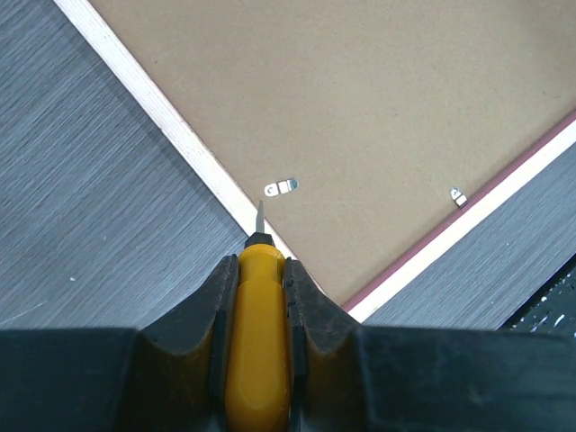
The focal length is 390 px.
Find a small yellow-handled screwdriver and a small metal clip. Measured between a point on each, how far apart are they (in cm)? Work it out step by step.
Small yellow-handled screwdriver: at (261, 413), depth ≈ 6.1 cm
Small metal clip: at (283, 186), depth ≈ 27.7 cm
Difference across the image ≈ 5.5 cm
Depth difference = 27.7 - 6.1 = 21.6 cm
Distance = sqrt(difference across the image^2 + depth difference^2) = sqrt(5.5^2 + 21.6^2) = 22.3 cm
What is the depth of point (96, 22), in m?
0.235
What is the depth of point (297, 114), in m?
0.269
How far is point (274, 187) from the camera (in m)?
0.276
